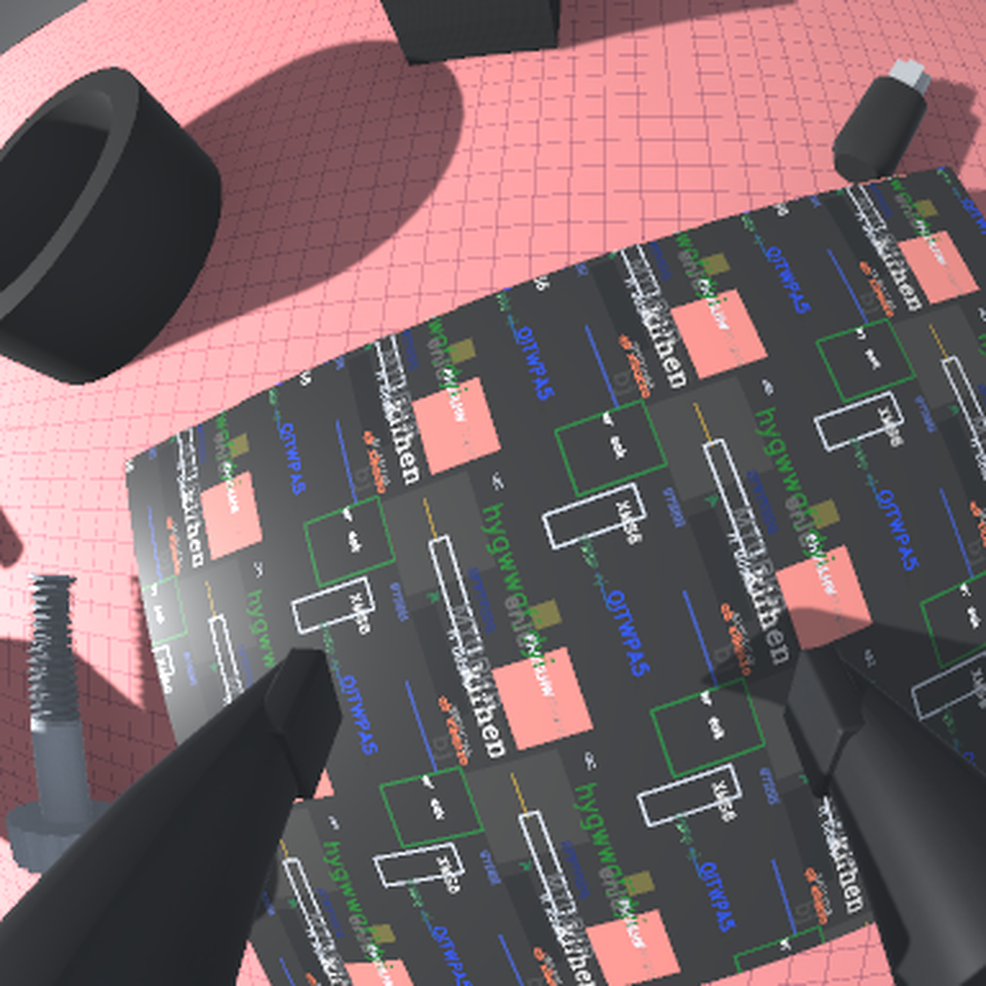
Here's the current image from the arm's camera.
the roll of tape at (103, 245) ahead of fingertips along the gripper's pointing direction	7.6 centimeters
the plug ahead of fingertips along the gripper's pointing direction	9.2 centimeters
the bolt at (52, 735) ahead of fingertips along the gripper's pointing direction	1.5 centimeters
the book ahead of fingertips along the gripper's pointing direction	3.3 centimeters
